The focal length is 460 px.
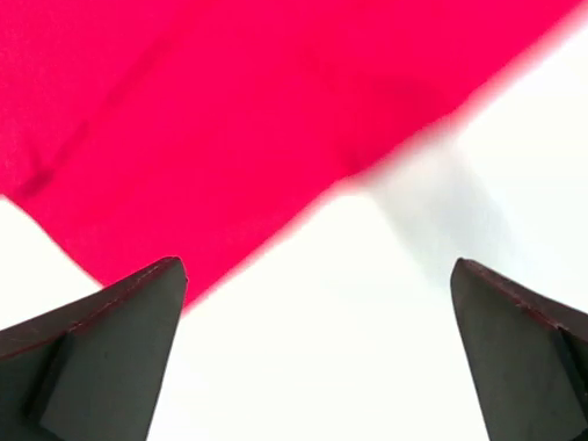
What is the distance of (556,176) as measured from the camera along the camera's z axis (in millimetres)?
254

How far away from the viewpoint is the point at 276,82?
0.839 feet

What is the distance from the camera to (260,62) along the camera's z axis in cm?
25.3

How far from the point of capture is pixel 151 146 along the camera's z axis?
279 millimetres

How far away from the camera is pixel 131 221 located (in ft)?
0.970

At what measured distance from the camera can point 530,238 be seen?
0.267 metres

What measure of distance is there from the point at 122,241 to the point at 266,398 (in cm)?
14.8

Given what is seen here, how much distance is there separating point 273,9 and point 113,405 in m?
0.210

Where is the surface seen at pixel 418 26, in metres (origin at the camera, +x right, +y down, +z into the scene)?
(0.066, -0.103, 0.236)

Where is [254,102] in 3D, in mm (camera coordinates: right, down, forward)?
(-22, -68, 261)

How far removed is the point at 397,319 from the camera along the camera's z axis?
0.296 meters

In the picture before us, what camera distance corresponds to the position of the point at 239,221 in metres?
0.286

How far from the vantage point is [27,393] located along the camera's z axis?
0.075m

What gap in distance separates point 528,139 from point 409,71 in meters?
0.078

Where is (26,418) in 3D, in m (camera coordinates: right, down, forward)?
(-0.042, 0.031, 0.075)

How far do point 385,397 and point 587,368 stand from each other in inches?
10.37

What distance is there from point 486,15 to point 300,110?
11.1cm

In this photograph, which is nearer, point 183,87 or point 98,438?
point 98,438

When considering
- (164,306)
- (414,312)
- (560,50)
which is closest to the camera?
(164,306)

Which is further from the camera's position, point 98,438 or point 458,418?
point 458,418

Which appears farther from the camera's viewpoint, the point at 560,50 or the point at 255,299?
the point at 255,299

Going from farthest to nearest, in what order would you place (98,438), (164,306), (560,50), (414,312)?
(414,312)
(560,50)
(164,306)
(98,438)

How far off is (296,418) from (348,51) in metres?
0.251
